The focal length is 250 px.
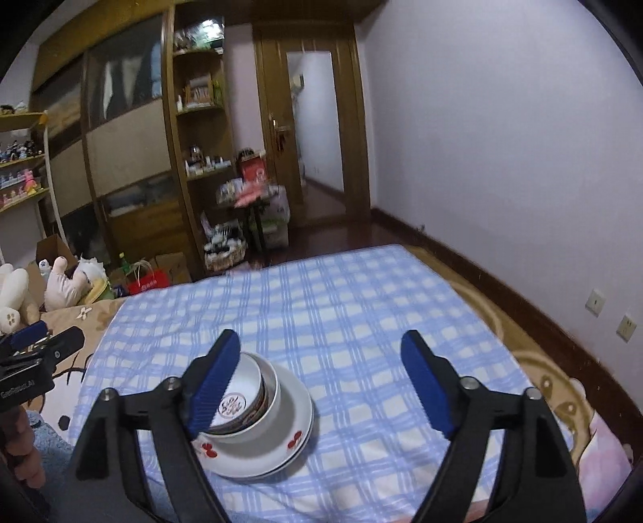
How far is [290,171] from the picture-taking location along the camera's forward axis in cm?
202.6

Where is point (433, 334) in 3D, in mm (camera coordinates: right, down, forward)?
(201, 119, 398)

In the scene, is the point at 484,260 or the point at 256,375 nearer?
the point at 256,375

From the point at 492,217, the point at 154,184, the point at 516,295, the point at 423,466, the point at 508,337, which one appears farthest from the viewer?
the point at 154,184

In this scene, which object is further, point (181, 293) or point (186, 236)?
point (186, 236)

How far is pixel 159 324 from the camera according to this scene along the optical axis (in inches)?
20.11

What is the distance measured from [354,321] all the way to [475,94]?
1316mm

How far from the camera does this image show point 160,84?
0.968m

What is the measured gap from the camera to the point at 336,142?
2.052m

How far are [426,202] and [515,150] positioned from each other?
83.2 centimetres

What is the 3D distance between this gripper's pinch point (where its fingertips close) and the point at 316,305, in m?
0.384

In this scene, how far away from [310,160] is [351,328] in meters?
1.978

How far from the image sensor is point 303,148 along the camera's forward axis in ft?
6.632

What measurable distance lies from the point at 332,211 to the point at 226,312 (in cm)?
198.1

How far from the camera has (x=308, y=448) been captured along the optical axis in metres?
0.254

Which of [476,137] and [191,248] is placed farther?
[191,248]

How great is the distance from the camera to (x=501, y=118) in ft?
2.583

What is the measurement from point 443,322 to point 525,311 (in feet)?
3.056

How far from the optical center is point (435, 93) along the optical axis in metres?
1.134

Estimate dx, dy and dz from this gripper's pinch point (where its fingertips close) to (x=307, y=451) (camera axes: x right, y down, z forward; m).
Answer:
(-0.018, 0.196, 0.121)

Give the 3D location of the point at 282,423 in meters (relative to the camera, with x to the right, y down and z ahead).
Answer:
(-0.052, 0.209, 0.283)

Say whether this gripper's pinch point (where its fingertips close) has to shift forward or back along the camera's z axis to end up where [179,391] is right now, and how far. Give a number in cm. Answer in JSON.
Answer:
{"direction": "back", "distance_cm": 6.4}

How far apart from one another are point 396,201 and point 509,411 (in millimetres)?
2121

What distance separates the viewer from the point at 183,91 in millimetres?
1163

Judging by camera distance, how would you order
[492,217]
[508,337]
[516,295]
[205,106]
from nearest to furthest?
1. [508,337]
2. [516,295]
3. [492,217]
4. [205,106]

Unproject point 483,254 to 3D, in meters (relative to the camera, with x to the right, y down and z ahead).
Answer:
(0.916, -0.075, 1.181)

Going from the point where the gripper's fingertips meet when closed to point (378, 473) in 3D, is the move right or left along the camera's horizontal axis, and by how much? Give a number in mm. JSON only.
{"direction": "right", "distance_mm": 67}
